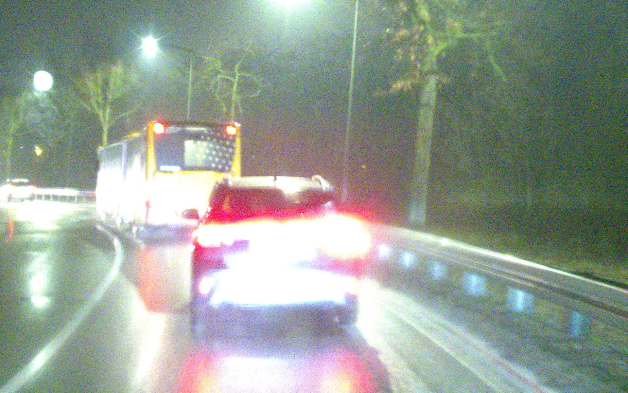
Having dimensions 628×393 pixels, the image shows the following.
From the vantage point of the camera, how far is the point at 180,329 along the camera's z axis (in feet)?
33.8

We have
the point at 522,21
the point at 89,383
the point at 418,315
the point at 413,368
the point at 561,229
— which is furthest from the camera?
the point at 561,229

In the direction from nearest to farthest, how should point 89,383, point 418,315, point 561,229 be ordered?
1. point 89,383
2. point 418,315
3. point 561,229

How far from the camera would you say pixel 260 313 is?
1039 centimetres

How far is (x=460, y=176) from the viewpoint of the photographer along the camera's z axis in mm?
32052

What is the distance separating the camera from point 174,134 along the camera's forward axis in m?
28.5

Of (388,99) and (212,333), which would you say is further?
(388,99)

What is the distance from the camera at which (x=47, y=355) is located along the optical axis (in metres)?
9.69

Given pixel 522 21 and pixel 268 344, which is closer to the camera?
pixel 268 344

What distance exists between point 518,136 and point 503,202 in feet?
8.13

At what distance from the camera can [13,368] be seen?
8994mm

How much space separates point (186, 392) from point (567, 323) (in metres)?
4.80

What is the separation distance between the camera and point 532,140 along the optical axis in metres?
30.6

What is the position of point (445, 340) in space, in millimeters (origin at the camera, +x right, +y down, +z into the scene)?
(1309, 1436, 10951)

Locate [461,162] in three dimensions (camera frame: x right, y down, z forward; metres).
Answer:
(4.51, -0.89, 33.82)

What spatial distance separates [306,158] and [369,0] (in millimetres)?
8758

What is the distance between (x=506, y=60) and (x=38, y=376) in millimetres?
12098

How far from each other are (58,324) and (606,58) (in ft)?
78.6

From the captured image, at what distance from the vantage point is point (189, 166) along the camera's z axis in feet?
93.8

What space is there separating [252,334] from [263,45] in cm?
3501

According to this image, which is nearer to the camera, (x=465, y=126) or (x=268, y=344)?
(x=268, y=344)

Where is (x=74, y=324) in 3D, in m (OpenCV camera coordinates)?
(-2.45, 1.35, 11.58)

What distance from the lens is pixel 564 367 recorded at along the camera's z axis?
876 cm
